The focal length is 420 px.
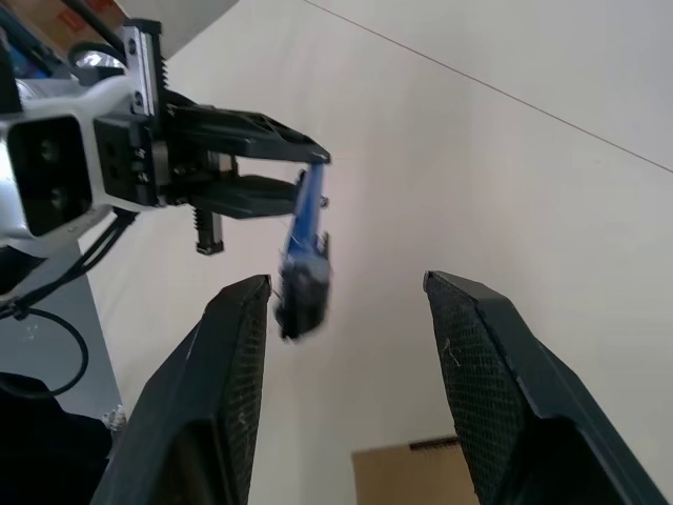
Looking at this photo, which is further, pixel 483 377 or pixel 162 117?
pixel 162 117

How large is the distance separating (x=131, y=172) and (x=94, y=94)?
3.6 centimetres

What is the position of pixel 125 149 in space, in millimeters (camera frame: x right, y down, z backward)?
(-83, -42, -170)

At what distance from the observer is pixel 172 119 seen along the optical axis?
7.12 inches

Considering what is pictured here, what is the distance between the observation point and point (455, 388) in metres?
0.083

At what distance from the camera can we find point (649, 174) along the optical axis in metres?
0.248

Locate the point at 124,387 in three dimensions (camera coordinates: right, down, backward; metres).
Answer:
(-0.167, 0.112, -0.340)

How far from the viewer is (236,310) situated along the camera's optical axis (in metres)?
0.076

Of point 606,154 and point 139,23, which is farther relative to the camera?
point 606,154

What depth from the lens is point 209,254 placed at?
0.219 m

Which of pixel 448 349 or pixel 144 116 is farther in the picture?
pixel 144 116

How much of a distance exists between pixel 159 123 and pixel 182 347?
0.136 metres

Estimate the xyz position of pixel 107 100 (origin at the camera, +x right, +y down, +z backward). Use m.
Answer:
(-0.093, -0.064, -0.174)

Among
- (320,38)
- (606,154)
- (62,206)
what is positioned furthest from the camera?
(320,38)

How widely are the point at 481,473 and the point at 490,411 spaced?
0.044 ft

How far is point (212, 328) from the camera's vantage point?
0.234 ft

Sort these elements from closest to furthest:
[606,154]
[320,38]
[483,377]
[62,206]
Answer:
[483,377] → [62,206] → [606,154] → [320,38]

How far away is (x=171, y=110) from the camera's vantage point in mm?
181

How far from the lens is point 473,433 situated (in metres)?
0.075

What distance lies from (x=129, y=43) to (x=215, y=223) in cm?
8.6

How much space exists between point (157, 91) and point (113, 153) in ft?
0.106

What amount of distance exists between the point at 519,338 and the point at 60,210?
0.160 metres

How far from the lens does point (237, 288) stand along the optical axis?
86 millimetres
